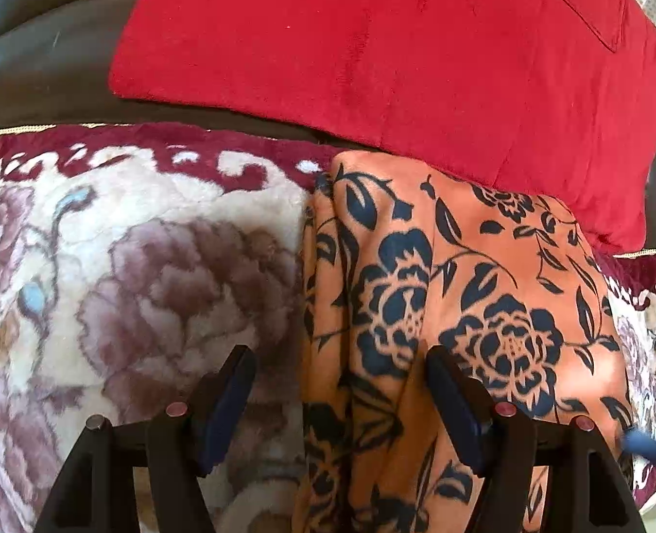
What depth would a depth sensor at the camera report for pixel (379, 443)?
0.092 m
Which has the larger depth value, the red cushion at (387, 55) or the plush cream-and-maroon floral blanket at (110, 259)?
the red cushion
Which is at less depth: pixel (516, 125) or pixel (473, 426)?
pixel (473, 426)
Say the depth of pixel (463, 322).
0.112 m
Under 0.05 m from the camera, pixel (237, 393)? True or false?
false
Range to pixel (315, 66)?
0.194 m
